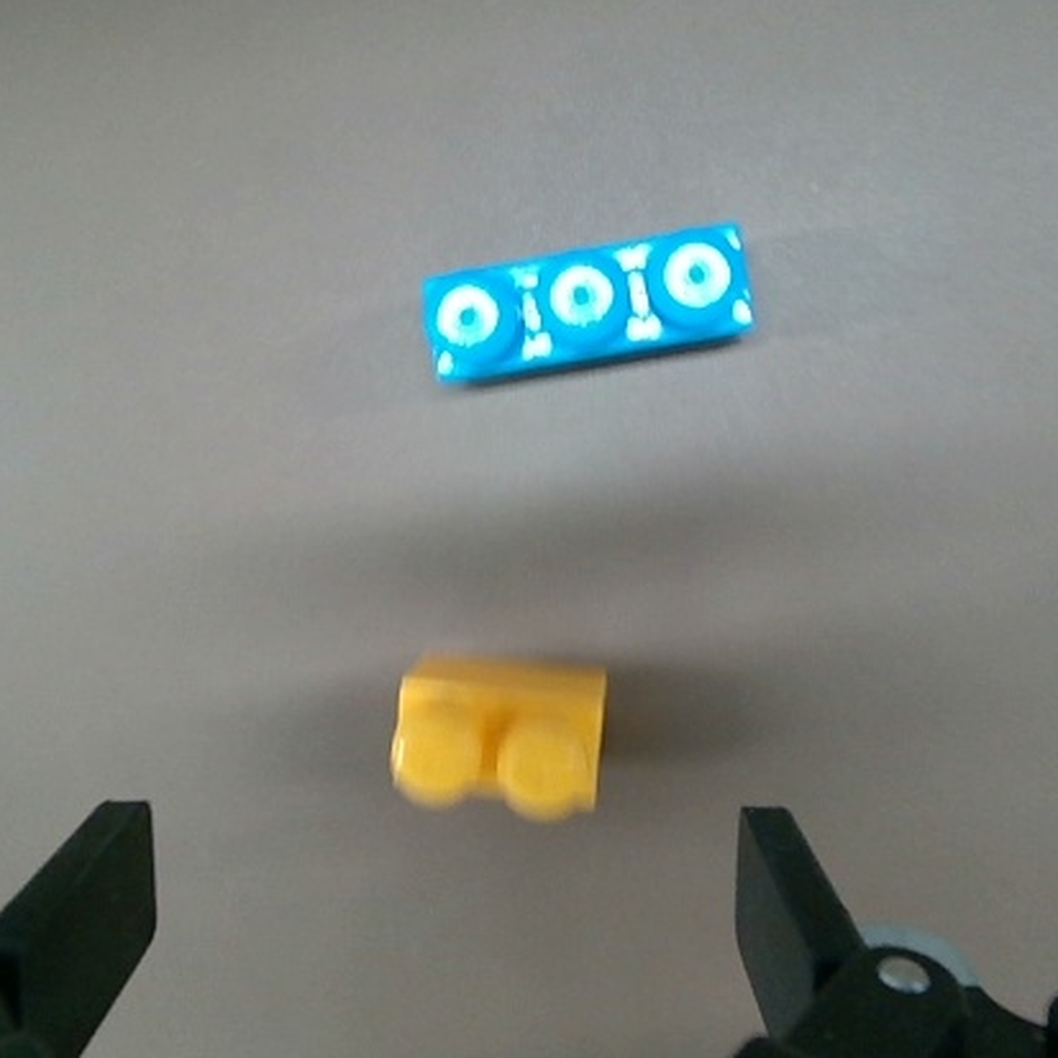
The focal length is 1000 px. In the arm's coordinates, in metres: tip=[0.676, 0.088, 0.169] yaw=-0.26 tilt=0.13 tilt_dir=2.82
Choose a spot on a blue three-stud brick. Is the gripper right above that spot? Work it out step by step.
Blue three-stud brick: pixel (667, 290)
Spot straight below the gripper: (549, 599)
Gap right in the picture ≈ 0.039 m
Gap up in the picture ≈ 0.097 m
Picture right, in the arm's axes = (cos(yaw), sin(yaw)) = (cos(-0.26), sin(-0.26)) = (0.966, -0.257)
Picture up, in the arm's axes = (-sin(yaw), cos(yaw)) = (0.257, 0.966)
Move = gap right × picture right + gap up × picture up = 0.039 × (0.966, -0.257) + 0.097 × (0.257, 0.966) = (0.063, 0.084) m
New position = tip + move = (0.676, 0.088) + (0.063, 0.084) = (0.739, 0.172) m
Length of the move = √(0.063² + 0.084²) = 0.105 m
Lined up (within 0.02 m)? 0.105 ≥ 0.02, so no
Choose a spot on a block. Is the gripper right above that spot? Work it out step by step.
Block: pixel (508, 731)
Spot straight below the gripper: (549, 599)
Gap right in the picture ≈ -0.008 m
Gap up in the picture ≈ -0.028 m
Picture right, in the arm's axes = (cos(yaw), sin(yaw)) = (cos(-0.26), sin(-0.26)) = (0.966, -0.257)
Picture up, in the arm's axes = (-sin(yaw), cos(yaw)) = (0.257, 0.966)
Move = gap right × picture right + gap up × picture up = -0.008 × (0.966, -0.257) + (-0.028) × (0.257, 0.966) = (-0.015, -0.025) m
New position = tip + move = (0.676, 0.088) + (-0.015, -0.025) = (0.661, 0.063) m
Length of the move = √((-0.015)² + (-0.025)²) = 0.029 m
Lined up (within 0.02 m)? 0.029 ≥ 0.02, so no
